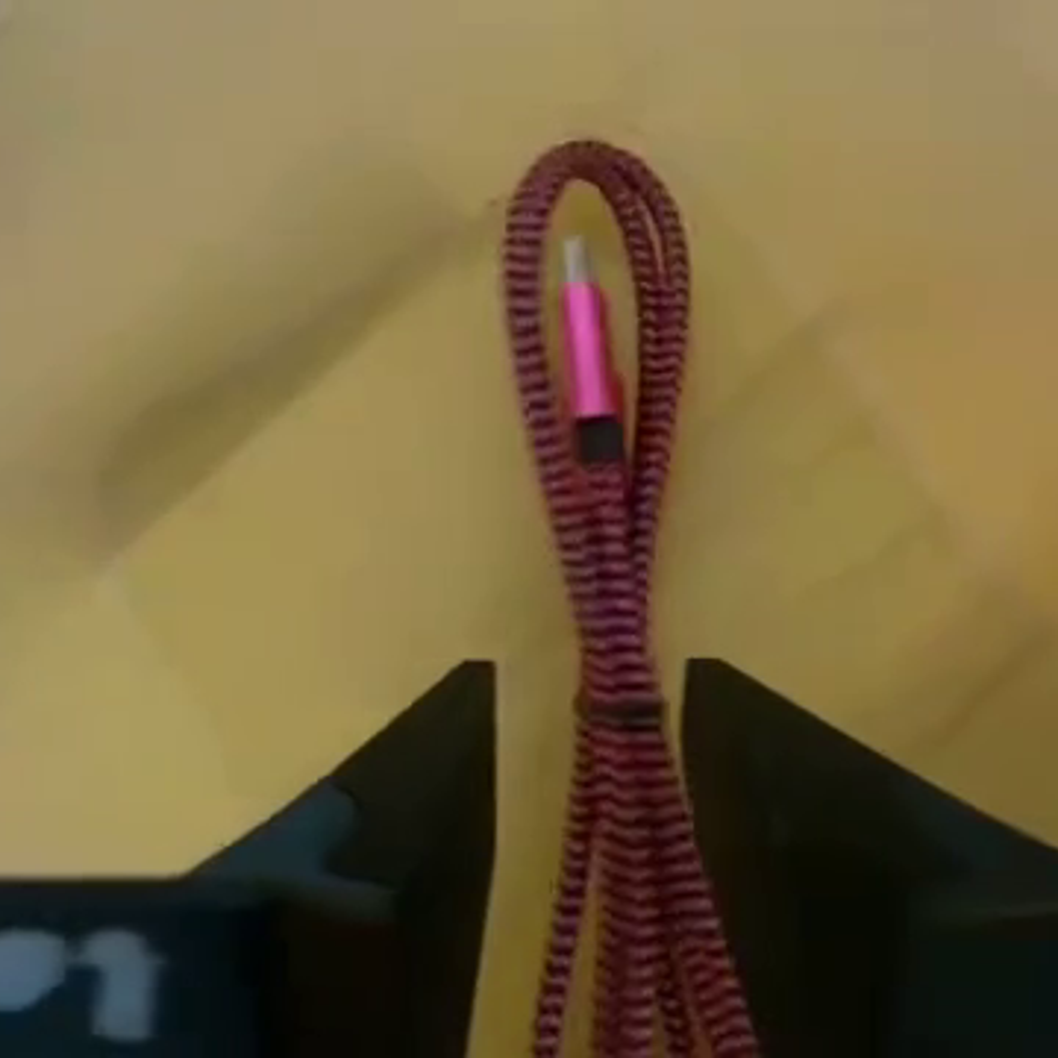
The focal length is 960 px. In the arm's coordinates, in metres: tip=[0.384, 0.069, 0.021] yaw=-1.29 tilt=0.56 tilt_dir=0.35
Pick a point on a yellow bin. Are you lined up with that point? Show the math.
Yellow bin: at (45, 336)
Spot straight below the gripper: (597, 709)
Offset right in the picture ≈ -0.080 m
Offset up in the picture ≈ 0.054 m
Picture right, in the arm's axes = (cos(yaw), sin(yaw)) = (cos(-1.29), sin(-1.29)) = (0.277, -0.961)
Picture up, in the arm's axes = (-sin(yaw), cos(yaw)) = (0.961, 0.277)
Move = offset right × picture right + offset up × picture up = -0.080 × (0.277, -0.961) + 0.054 × (0.961, 0.277) = (0.030, 0.092) m
New position = tip + move = (0.384, 0.069) + (0.030, 0.092) = (0.414, 0.161) m
Distance to move = √(0.030² + 0.092²) = 0.097 m
Lined up (within 0.02 m)? 0.097 ≥ 0.02, so no
